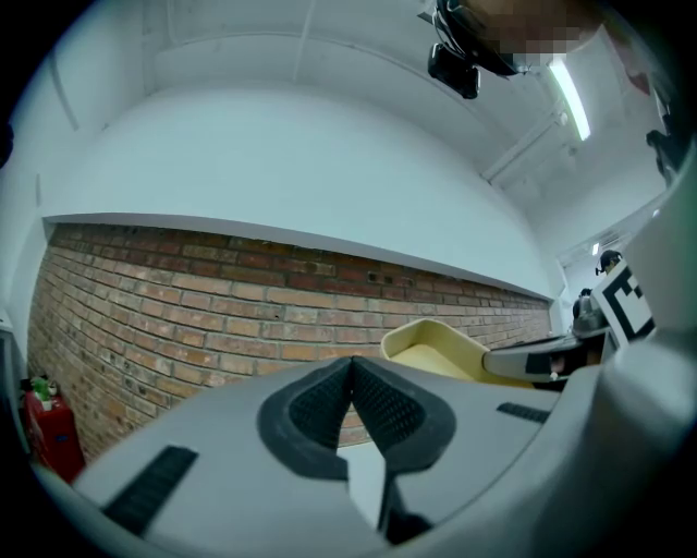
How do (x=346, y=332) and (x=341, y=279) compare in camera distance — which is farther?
(x=341, y=279)

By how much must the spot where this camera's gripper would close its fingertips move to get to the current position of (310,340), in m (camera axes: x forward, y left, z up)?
(0.389, 0.128, -0.147)

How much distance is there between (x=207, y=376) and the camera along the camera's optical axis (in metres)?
0.356

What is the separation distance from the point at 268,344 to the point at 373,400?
1.546ft

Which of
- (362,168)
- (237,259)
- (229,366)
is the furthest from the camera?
(362,168)

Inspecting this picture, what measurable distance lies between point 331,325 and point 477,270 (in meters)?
0.750

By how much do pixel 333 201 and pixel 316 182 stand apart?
10.3 centimetres

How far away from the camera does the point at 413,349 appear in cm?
19.5

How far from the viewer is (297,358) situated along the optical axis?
0.468m

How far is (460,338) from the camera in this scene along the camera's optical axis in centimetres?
17.2

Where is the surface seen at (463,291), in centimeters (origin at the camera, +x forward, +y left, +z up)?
(80.8, -64.1, -7.6)

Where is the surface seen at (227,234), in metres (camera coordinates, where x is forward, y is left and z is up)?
(0.465, 0.404, 0.143)

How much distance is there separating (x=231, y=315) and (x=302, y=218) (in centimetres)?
37.6

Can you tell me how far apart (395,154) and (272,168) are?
2.347 ft

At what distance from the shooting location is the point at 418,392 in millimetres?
61

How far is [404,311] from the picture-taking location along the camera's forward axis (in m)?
0.645

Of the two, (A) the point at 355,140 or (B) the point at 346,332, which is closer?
(B) the point at 346,332

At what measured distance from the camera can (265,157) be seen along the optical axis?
19.87 inches

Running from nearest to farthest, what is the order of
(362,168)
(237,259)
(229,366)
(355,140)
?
(229,366) → (237,259) → (362,168) → (355,140)

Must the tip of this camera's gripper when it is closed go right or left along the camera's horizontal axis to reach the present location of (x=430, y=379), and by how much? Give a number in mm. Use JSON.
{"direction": "right", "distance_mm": 34}

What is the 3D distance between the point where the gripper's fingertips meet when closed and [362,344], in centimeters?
47.4

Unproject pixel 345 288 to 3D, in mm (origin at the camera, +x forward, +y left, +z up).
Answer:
(596, 10, -38)

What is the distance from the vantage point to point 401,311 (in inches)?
25.20

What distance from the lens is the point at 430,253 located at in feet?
1.998

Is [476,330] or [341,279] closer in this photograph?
[341,279]

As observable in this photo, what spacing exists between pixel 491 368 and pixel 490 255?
1026mm

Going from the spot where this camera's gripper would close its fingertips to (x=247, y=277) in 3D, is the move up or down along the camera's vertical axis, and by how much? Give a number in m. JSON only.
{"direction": "up", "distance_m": 0.055}
